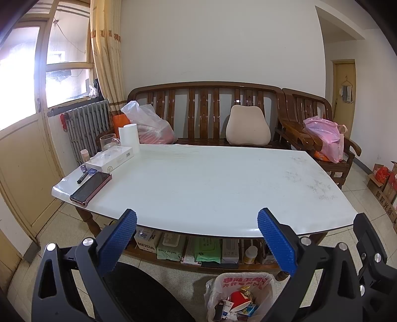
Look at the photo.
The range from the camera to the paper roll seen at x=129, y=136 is 610 millimeters.
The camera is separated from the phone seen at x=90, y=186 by 397 millimeters.
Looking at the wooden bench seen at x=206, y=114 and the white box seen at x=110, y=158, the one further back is the wooden bench.
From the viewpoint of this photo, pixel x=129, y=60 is 1297 millimeters away.
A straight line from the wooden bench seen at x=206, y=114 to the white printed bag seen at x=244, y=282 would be 1381 millimeters long.
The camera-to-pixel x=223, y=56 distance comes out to 1216 millimeters.
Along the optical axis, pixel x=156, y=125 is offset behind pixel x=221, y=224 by 848 millimeters.
